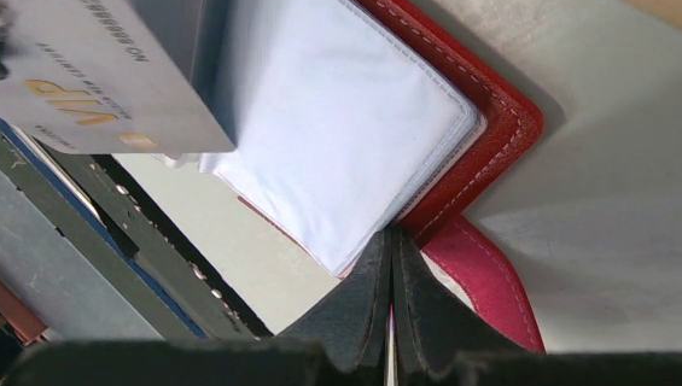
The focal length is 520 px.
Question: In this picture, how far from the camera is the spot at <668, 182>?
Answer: ~3.7 in

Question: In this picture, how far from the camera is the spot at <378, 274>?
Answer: ~4.2 in

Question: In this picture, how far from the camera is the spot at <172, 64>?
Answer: ~4.5 in

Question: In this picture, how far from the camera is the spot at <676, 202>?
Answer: ~3.8 in

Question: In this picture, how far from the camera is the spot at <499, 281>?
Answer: ~5.3 in

